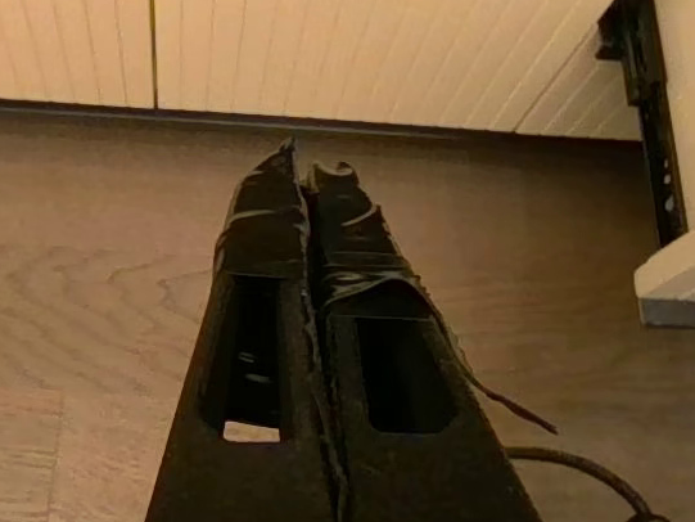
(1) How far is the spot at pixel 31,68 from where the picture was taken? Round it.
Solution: 61 cm
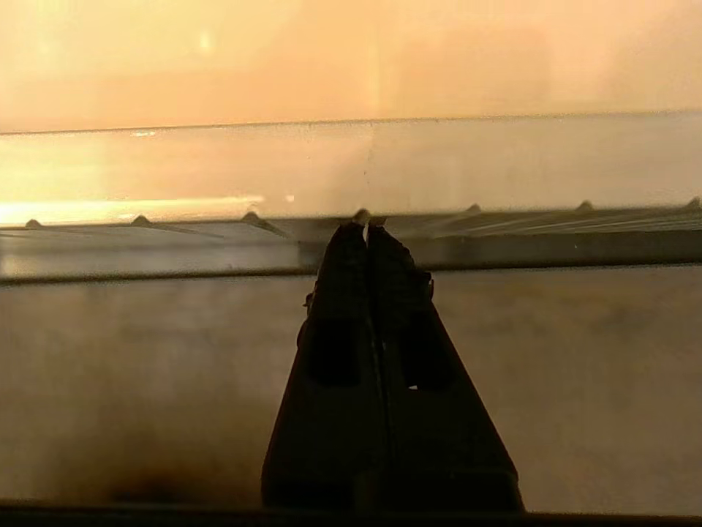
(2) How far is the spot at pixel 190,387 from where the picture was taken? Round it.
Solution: 50 cm
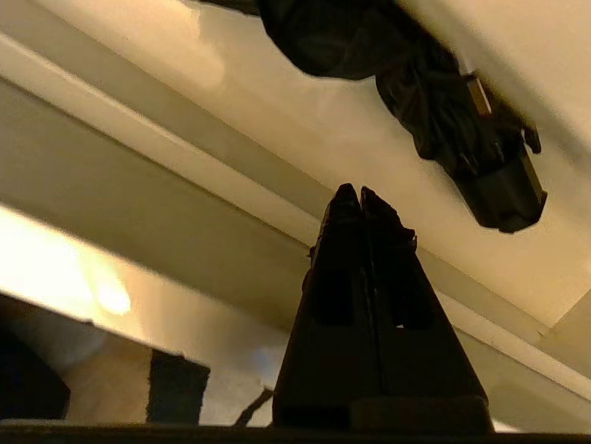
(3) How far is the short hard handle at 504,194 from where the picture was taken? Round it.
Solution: 20 cm
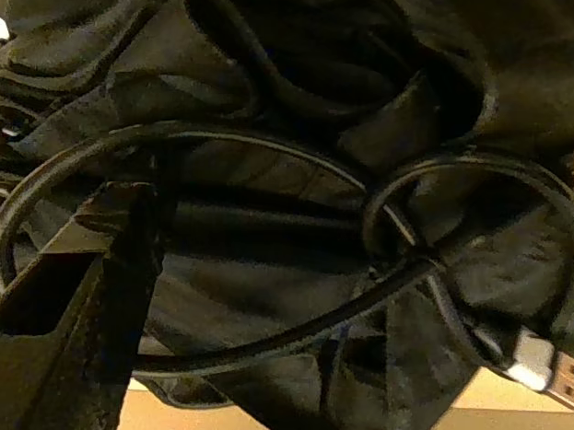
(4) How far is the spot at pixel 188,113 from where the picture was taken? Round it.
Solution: 13 cm
